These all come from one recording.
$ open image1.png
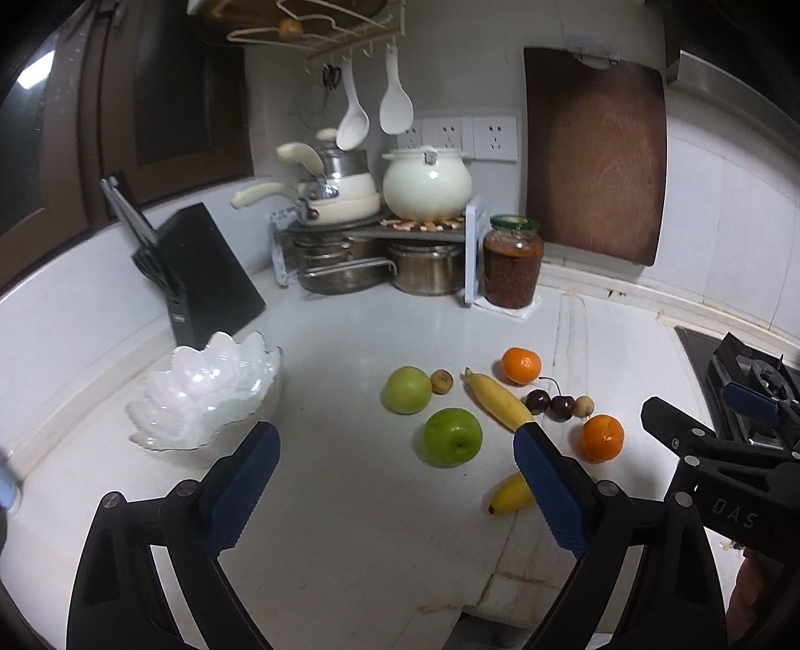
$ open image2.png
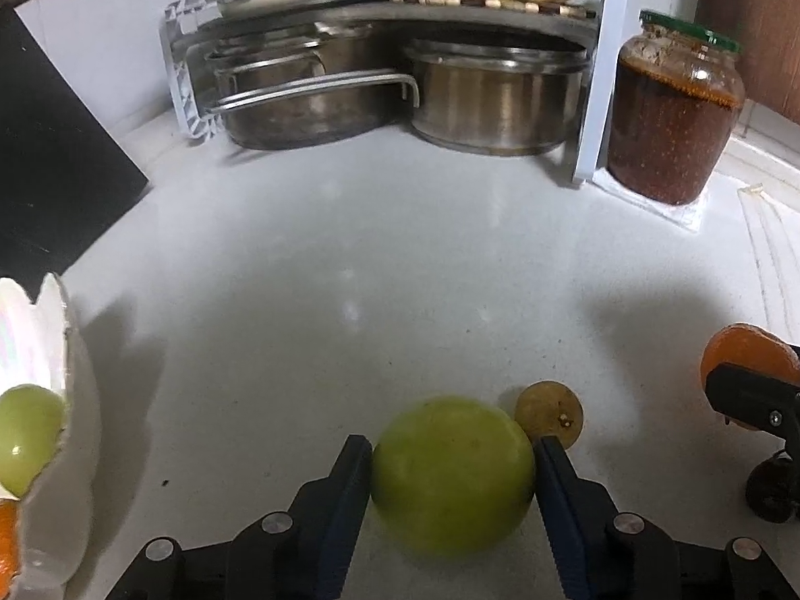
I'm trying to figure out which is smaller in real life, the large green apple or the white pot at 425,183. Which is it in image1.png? large green apple
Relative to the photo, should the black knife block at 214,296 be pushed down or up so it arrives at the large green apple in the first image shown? down
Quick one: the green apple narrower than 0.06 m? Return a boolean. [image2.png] True
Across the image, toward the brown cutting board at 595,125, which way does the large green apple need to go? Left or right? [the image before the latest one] right
